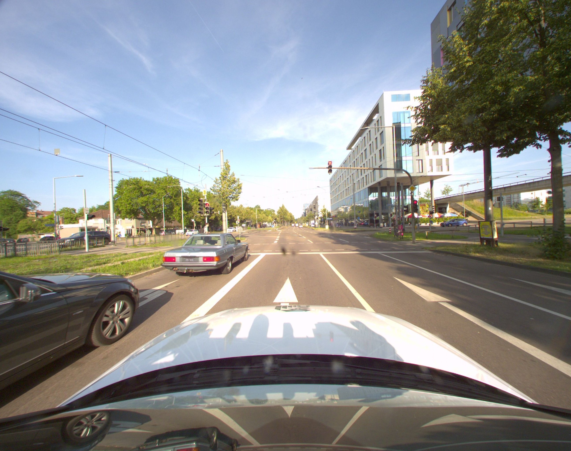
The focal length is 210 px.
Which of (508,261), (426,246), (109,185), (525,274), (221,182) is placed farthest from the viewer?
(109,185)

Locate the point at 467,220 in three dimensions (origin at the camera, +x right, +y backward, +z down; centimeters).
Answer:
(3254, -3905, -73)

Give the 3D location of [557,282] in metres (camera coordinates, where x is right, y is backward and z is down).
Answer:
(6.61, -5.27, 1.42)

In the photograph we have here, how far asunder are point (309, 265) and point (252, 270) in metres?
2.16

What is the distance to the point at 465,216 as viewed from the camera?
51.3 meters

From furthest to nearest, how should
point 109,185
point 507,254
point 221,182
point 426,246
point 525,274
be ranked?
1. point 109,185
2. point 221,182
3. point 426,246
4. point 507,254
5. point 525,274

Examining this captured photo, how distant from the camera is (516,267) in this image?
7.02 meters

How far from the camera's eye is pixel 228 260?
6.80m

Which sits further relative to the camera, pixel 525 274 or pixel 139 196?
pixel 139 196

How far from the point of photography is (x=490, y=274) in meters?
6.07

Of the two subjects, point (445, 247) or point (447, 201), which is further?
point (447, 201)

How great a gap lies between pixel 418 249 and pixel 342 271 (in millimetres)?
7699

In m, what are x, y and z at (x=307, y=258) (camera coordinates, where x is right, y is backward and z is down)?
(0.82, -9.70, 1.55)

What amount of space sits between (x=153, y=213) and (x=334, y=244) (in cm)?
5893

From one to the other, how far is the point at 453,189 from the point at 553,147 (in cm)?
7298

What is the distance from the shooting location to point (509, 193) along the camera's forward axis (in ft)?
140

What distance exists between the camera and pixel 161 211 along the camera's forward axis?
193 ft

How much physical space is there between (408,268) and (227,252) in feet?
19.7

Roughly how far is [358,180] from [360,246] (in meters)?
55.7

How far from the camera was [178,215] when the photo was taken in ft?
188

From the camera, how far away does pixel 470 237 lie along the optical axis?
1738 centimetres

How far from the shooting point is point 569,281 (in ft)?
17.4

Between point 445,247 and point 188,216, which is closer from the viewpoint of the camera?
point 445,247
